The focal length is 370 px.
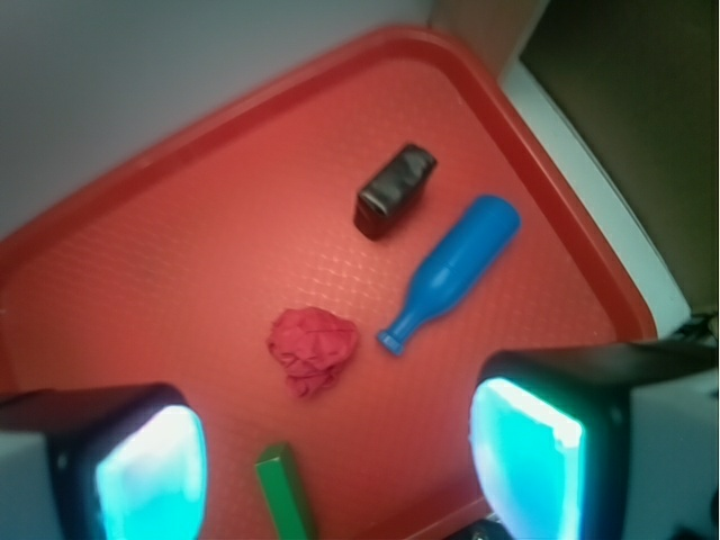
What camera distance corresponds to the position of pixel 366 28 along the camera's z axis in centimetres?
24.9

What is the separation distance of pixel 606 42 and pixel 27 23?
0.981 feet

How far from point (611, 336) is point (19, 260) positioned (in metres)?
0.408

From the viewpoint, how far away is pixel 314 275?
0.795 ft

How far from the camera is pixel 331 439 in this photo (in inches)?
8.85

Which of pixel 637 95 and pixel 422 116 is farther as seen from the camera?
pixel 422 116

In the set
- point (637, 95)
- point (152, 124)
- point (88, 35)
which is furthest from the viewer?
point (152, 124)

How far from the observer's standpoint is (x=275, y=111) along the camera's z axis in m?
0.257

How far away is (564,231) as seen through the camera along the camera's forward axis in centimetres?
23.6

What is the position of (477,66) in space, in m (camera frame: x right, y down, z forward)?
(0.092, -0.142, 0.244)

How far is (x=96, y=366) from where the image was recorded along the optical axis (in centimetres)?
23.6

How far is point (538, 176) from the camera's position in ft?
0.775

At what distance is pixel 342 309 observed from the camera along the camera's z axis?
0.238 metres

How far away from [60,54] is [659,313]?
38.4cm

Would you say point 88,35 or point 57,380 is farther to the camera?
point 57,380

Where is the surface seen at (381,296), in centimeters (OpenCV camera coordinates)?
(2.6, 1.3, 23.9)

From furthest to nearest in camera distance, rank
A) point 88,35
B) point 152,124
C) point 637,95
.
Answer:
point 152,124 → point 637,95 → point 88,35

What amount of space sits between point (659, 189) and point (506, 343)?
136mm

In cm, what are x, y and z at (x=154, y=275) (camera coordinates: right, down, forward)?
(-12.6, 0.0, 24.5)

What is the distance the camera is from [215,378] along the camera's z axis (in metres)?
0.233

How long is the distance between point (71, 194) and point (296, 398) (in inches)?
8.17

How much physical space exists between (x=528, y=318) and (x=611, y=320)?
0.056 meters

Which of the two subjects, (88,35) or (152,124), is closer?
(88,35)
